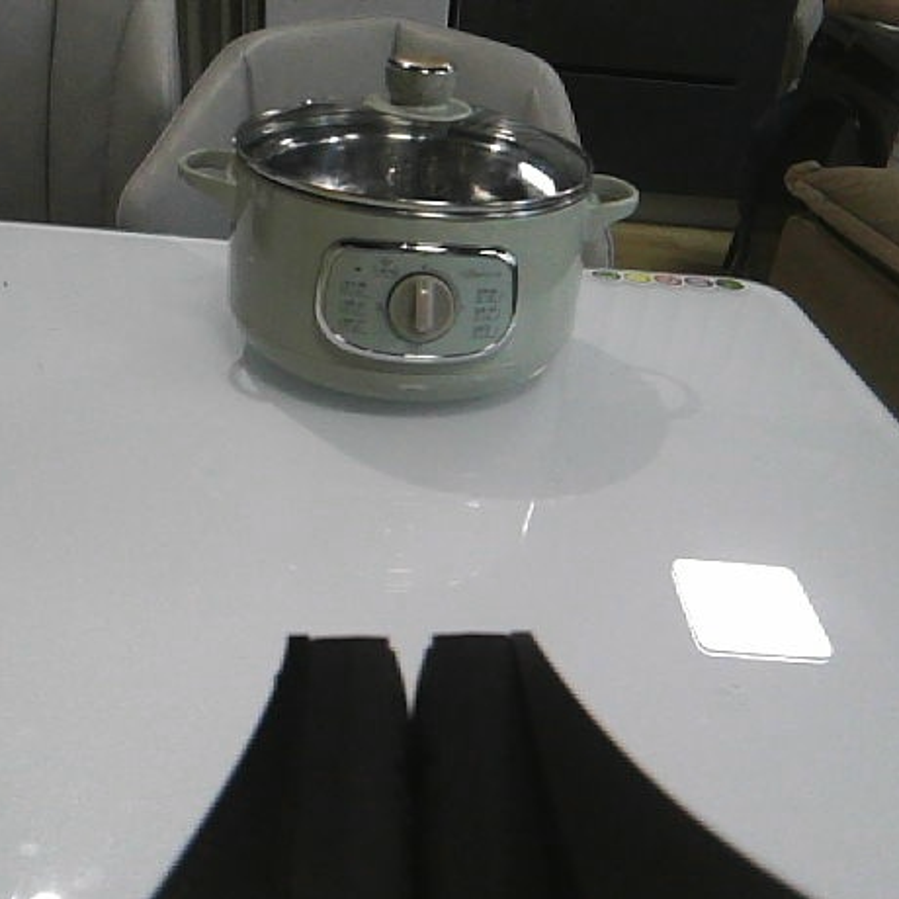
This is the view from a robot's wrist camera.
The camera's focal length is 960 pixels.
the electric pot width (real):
10.0 in.
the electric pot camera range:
21.7 in.
